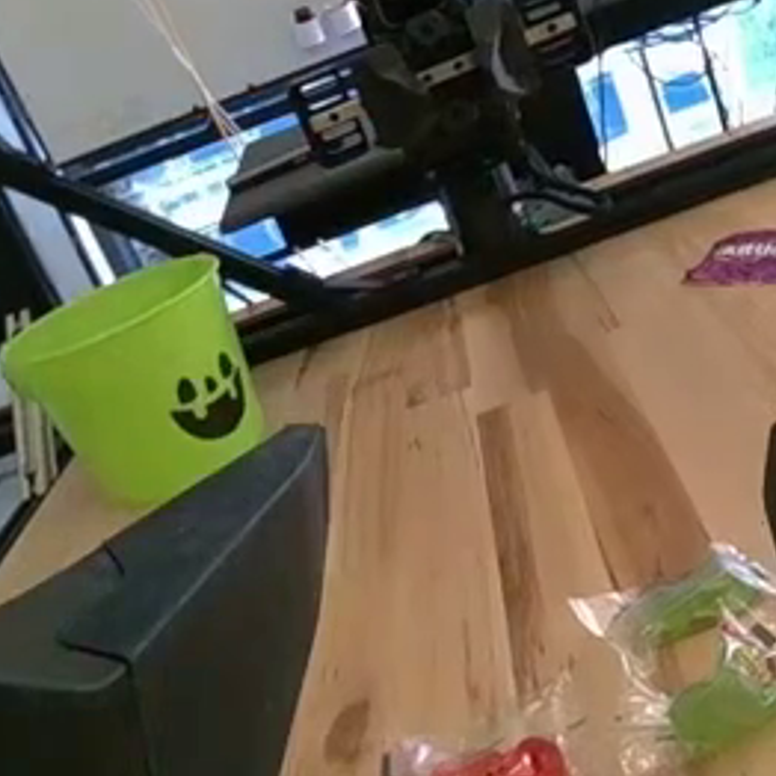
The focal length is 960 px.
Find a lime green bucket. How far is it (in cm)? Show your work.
Location: (140, 380)
Edges: (58, 430), (238, 340)
Apparent size = sqrt((238 - 58)^2 + (430 - 340)^2) = 201 px
Real size ≈ 12.0 cm
Distance = focal length * real size / apparent size = 960 * 12.0 / 201 = 57.3 cm
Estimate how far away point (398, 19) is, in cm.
58.0
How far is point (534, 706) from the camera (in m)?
0.334
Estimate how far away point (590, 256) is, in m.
0.736
